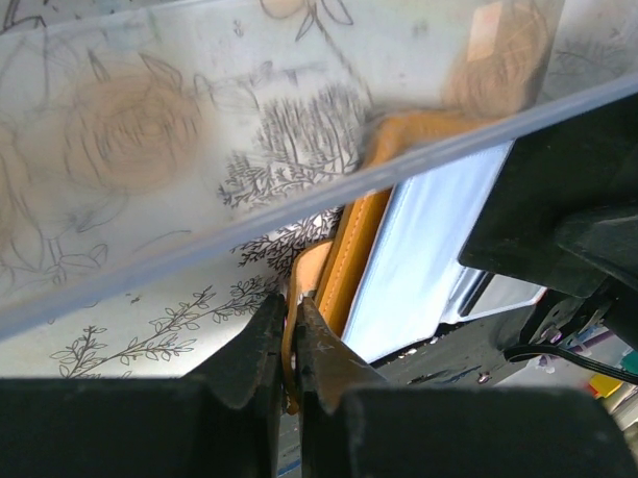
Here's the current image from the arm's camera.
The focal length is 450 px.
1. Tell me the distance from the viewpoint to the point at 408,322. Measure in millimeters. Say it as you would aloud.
One hundred ninety-three millimetres
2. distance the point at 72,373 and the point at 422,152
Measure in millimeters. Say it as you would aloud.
One hundred eighteen millimetres
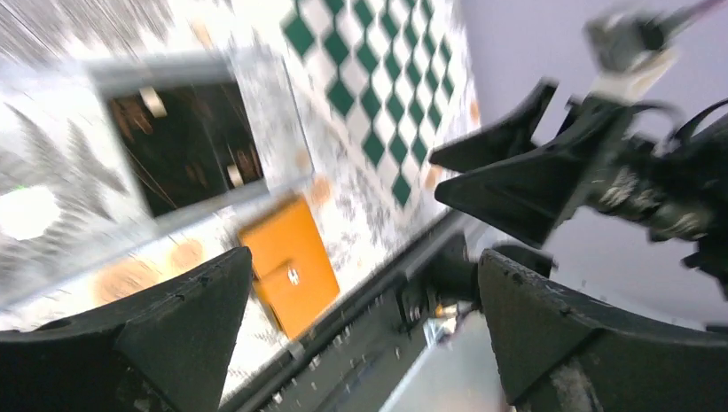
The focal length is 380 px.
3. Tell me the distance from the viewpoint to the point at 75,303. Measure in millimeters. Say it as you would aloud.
Two hundred twenty millimetres
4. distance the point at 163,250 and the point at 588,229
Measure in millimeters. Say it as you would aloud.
Seven hundred sixteen millimetres
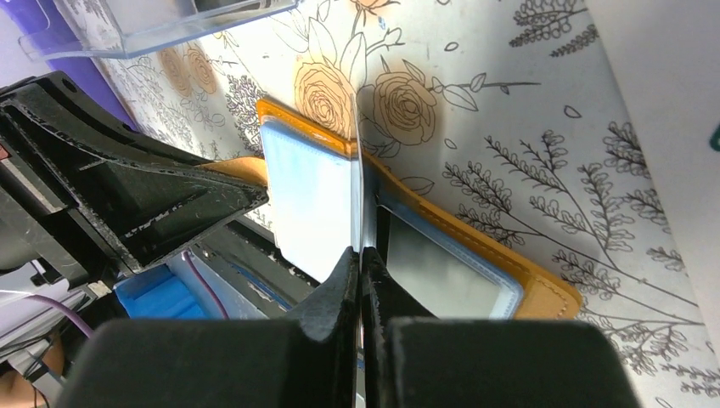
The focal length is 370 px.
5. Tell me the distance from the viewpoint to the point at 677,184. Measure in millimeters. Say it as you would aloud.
Eighty millimetres
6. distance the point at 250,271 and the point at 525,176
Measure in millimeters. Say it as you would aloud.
Three hundred fourteen millimetres
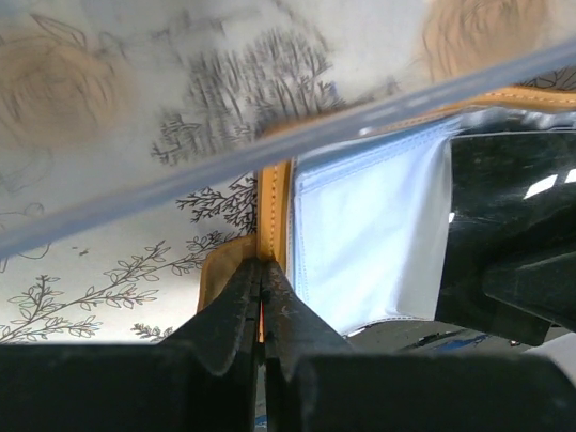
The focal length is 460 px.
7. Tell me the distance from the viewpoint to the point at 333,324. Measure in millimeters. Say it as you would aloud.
One hundred seventy-nine millimetres
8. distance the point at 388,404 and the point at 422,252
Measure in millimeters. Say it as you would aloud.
One hundred forty millimetres
